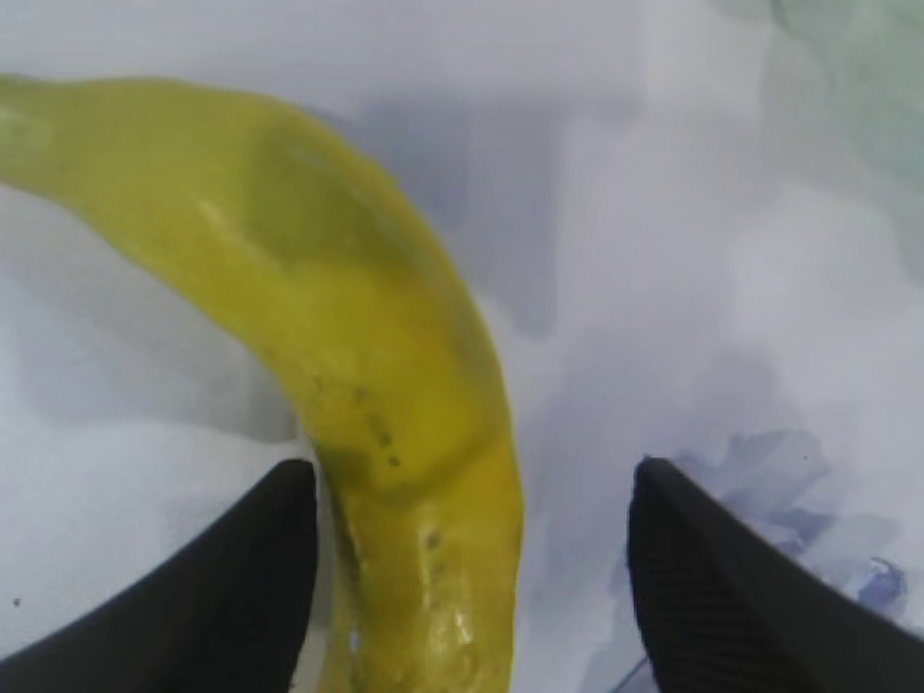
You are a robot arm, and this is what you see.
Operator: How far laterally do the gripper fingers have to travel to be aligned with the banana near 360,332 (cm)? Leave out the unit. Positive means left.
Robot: +1.7
